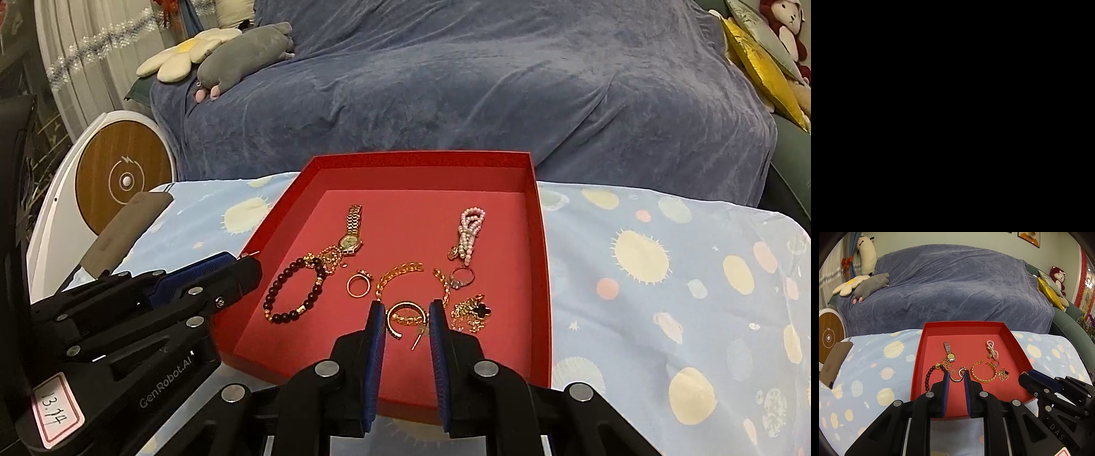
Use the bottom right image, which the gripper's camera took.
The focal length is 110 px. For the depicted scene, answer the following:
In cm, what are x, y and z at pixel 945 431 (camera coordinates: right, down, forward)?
(-2.1, 14.5, 14.5)

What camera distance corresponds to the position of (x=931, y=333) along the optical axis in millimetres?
310

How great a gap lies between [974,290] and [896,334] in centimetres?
64.7

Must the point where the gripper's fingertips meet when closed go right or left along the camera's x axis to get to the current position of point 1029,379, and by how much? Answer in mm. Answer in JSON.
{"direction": "right", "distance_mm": 90}

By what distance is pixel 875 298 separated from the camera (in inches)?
24.42

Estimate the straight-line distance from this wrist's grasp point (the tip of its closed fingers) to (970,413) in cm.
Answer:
6.6

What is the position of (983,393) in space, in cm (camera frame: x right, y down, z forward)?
(2.1, 3.7, 7.9)

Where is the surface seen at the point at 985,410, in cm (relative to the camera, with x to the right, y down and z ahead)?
(2.0, 4.4, 6.4)

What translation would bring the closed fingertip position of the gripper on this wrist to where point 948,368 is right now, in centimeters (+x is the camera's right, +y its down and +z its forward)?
(-2.2, 1.2, 11.0)

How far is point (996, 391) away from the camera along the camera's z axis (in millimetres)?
203

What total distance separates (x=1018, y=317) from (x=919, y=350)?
0.830 meters

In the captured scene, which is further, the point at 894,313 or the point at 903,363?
the point at 894,313

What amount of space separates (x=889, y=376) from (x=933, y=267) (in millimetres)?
1059

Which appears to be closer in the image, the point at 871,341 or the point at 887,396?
the point at 887,396

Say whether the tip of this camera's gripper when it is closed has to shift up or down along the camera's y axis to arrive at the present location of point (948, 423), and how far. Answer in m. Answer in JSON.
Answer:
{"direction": "down", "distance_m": 0.101}

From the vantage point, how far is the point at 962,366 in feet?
0.817

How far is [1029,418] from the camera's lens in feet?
0.156

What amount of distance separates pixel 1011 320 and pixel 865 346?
0.918m

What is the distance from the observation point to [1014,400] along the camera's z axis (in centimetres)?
6.7

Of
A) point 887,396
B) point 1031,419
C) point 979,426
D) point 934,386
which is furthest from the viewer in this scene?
point 887,396

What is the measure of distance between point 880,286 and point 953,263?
78.1 cm

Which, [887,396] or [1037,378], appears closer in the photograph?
[1037,378]

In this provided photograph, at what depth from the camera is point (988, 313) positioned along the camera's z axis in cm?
72.7

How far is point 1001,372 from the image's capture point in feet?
0.772

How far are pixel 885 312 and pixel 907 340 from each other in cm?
57.7

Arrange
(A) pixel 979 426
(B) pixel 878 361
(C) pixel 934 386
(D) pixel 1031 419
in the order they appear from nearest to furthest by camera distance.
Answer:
1. (D) pixel 1031 419
2. (C) pixel 934 386
3. (A) pixel 979 426
4. (B) pixel 878 361

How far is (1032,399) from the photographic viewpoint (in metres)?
0.173
